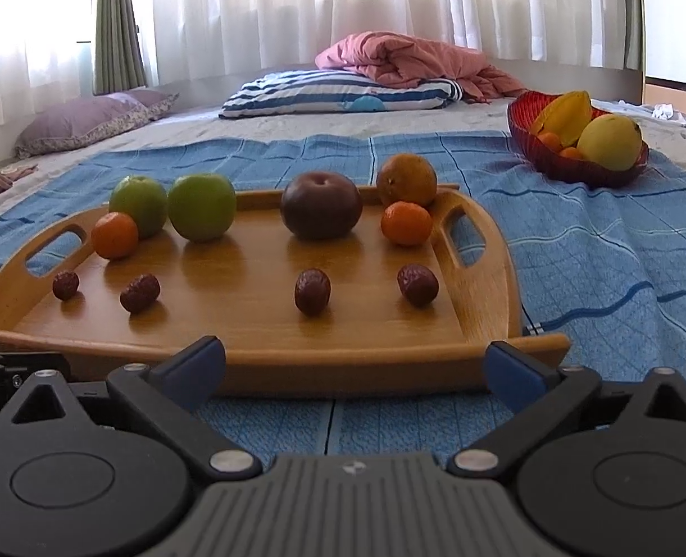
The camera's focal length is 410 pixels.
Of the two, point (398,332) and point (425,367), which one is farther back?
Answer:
point (398,332)
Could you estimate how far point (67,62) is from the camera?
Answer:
1.229 metres
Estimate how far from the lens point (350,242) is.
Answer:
0.319 metres
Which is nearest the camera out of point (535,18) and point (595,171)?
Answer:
point (595,171)
